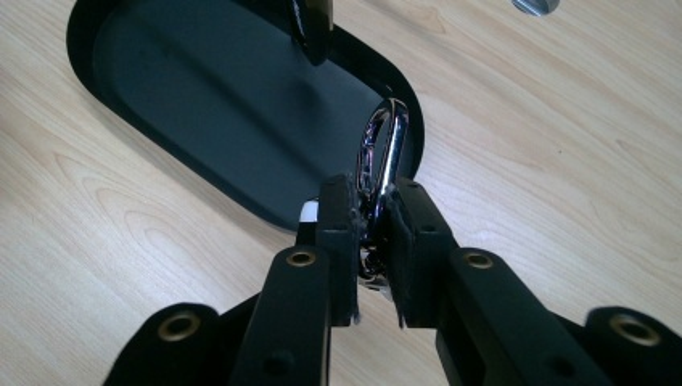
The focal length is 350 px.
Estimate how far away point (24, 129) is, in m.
0.27
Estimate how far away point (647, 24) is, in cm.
32.5
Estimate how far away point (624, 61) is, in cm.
31.4
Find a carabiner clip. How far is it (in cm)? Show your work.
Location: (391, 108)
Edge pixels: (365, 217), (392, 99)
Size in the image = sqrt((392 - 365)^2 + (217 - 99)^2) = 121 px
Actual size: about 3.5 cm
Distance = focal length * actual size / size in the image = 350 * 3.5 / 121 = 10.1 cm
